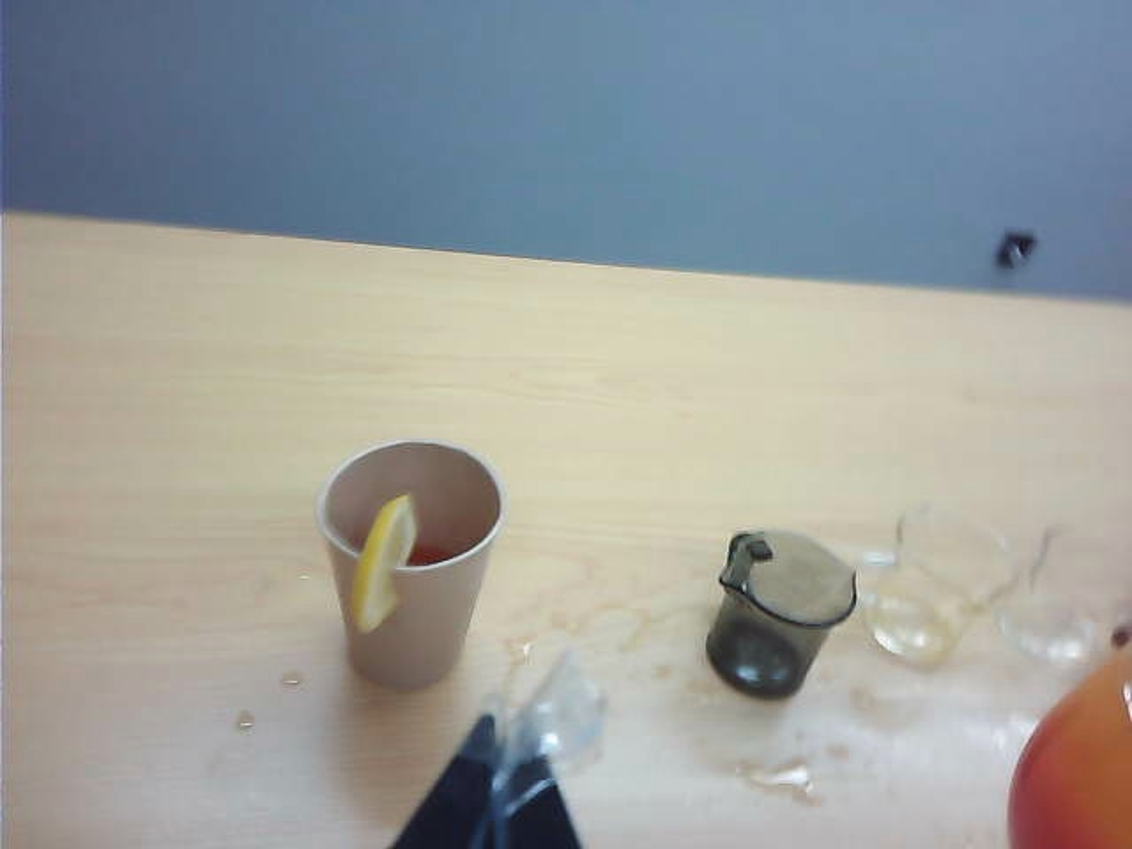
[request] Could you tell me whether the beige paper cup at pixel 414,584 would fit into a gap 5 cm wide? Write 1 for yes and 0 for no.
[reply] 0
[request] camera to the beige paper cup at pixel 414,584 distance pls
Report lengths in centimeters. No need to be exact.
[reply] About 31 cm.
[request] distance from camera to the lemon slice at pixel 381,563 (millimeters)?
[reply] About 278 mm.
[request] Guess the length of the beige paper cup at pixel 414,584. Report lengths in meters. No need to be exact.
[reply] About 0.11 m.
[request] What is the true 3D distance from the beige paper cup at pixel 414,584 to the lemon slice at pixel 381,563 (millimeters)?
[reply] About 31 mm.
